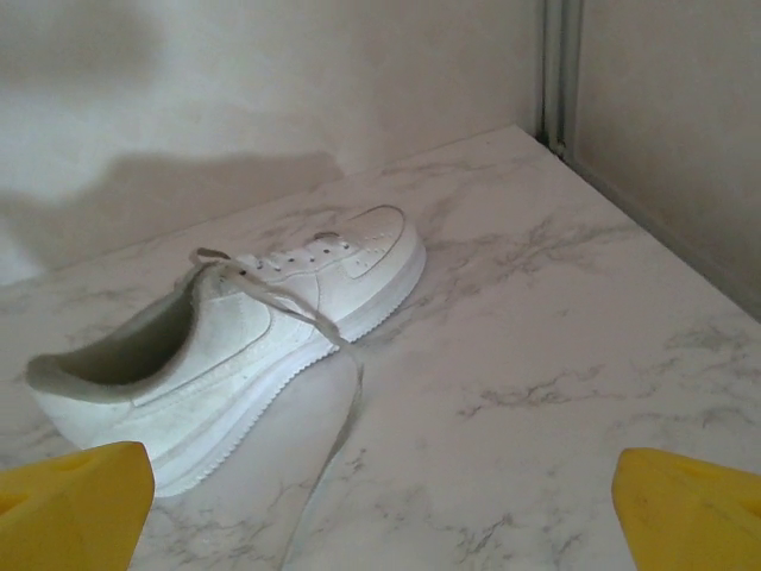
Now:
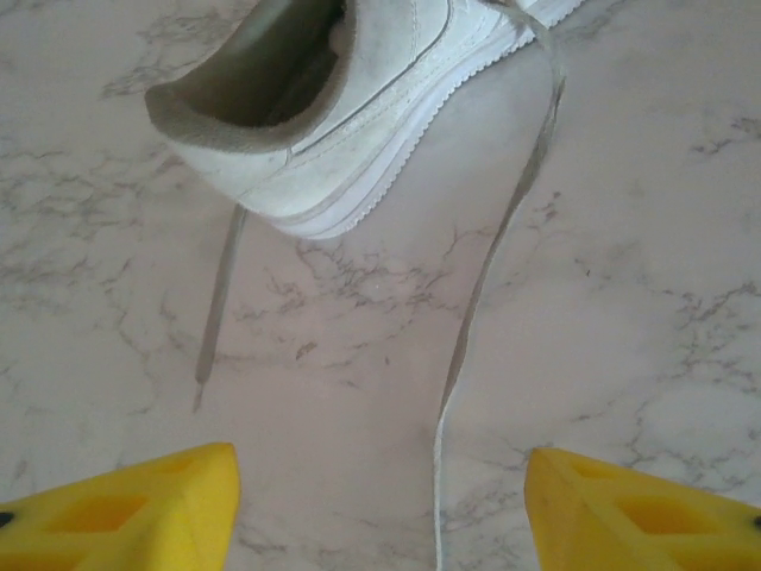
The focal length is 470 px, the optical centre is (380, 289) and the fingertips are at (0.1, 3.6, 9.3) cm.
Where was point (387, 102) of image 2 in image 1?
[221, 374]
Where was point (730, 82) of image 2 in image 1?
[476, 369]
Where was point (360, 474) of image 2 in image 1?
out of view
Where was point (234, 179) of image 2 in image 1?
[81, 425]
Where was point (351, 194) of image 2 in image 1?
[192, 451]
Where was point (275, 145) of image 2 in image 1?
[120, 398]
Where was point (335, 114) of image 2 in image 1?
[174, 379]
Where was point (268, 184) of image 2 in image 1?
[110, 432]
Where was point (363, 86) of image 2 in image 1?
[199, 361]
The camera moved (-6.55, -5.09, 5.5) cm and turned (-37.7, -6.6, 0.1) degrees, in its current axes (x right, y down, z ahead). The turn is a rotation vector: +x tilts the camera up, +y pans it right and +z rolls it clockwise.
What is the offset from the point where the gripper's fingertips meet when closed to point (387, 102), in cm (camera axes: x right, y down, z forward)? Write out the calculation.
Match in image 1: (221, 374)
Lens distortion: small
With the camera's turn undone = (221, 374) rotated by (37.7, 6.6, -0.1) degrees = (268, 47)
Disparity in x = 268 - 387 = -119 px
Pixels from centre = 268 - 380 = -112 px
Depth = (focal length * move right - pixels from centre * move ahead) / disparity = (470 * (-6.55) - (-112) * 5.5) / (-119) = (-3078.5 - (-616)) / (-119) = -2462.5 / (-119) = 20.7 cm
Right of the camera = (x - centre x) * depth / focal length = (387 - 380) * 20.7 / 470 = 0.3 cm
Down from the camera = (y - centre y) * depth / focal length = (102 - 289) * 20.7 / 470 = -8.2 cm
Offset = (right, down, depth) - fingertips = (0.3, -8.2, 20.7) - (0.1, 3.6, 9.3) = (0.2, -11.8, 11.4) cm
Would the fingertips close on that exact spot? no
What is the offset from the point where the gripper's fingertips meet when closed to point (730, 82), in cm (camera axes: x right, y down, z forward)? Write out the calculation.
Match in image 1: (476, 369)
Lens distortion: small
With the camera's turn undone = (476, 369) rotated by (37.7, 6.6, -0.1) degrees = (551, 35)
Disparity in x = 551 - 730 = -179 px
Pixels from centre = 551 - 380 = 171 px
Depth = (focal length * move right - pixels from centre * move ahead) / disparity = (470 * (-6.55) - 171 * 5.5) / (-179) = (-3078.5 - 940.5) / (-179) = -4019 / (-179) = 22.5 cm
Right of the camera: about 17.0 cm
Down from the camera: about -10.0 cm
Offset = (right, down, depth) - fingertips = (17.0, -10.0, 22.5) - (0.1, 3.6, 9.3) = (16.9, -13.6, 13.2) cm
Would the fingertips close on that exact spot? no
